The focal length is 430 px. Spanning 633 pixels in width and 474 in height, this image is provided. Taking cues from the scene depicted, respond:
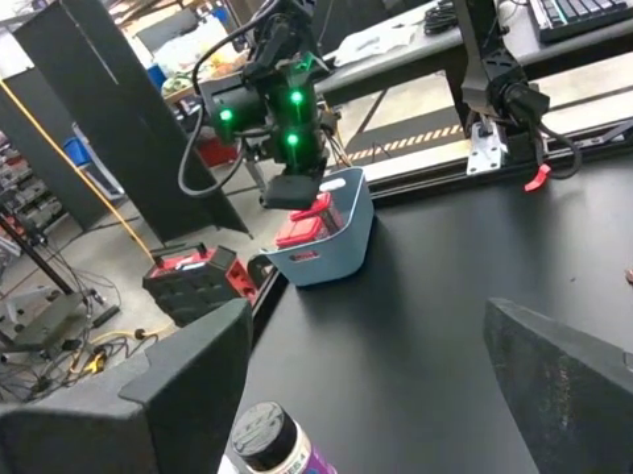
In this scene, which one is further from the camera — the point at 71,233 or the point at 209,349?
the point at 71,233

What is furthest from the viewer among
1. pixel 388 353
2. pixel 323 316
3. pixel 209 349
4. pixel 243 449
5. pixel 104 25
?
pixel 104 25

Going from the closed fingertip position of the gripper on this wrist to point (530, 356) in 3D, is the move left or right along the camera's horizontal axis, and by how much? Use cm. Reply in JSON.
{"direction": "right", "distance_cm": 2.9}

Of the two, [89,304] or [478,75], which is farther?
[89,304]

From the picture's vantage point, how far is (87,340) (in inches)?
113.32

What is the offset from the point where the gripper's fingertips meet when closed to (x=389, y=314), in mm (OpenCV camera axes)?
(73, 71, 391)

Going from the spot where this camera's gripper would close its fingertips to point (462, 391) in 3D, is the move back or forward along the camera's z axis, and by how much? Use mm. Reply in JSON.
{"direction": "forward", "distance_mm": 266}

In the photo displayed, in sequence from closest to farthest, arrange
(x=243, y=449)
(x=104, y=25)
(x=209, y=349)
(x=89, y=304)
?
(x=209, y=349), (x=243, y=449), (x=104, y=25), (x=89, y=304)

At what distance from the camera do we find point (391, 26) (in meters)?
1.133

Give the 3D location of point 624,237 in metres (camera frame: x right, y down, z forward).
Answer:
(0.322, 0.001, 0.432)

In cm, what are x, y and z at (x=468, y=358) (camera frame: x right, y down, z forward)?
(14.5, 11.6, 39.9)

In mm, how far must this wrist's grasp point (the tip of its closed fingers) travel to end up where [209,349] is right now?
45

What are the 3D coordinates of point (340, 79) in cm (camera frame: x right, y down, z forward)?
(5.9, -37.2, 101.0)

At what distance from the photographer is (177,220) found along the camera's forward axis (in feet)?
10.984

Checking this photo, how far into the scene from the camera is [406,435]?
36.5cm

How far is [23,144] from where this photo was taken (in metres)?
4.195

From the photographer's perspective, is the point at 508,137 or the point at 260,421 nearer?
the point at 260,421

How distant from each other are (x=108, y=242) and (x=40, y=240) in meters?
1.060

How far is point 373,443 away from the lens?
0.373 meters

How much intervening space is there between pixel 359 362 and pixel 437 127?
9.218 ft

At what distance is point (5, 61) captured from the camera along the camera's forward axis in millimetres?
4397

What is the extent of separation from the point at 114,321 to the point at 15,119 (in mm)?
2459

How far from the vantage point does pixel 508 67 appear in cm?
54.2

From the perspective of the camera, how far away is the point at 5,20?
14.204 ft

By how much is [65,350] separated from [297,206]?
9.862ft

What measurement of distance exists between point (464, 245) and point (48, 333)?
3306 mm

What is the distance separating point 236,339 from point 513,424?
32.1 centimetres
